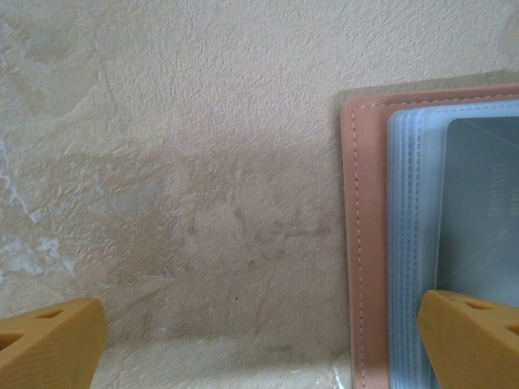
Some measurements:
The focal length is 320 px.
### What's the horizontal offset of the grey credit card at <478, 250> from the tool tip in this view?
About 2.5 in right, I think.

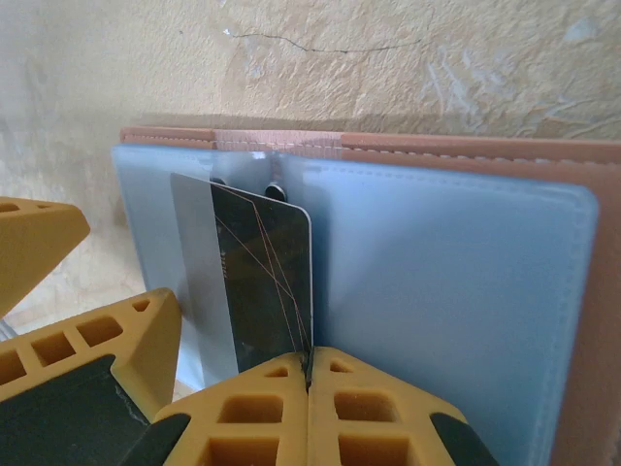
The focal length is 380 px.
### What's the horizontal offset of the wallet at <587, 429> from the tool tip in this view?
About 2.0 in right, I think.

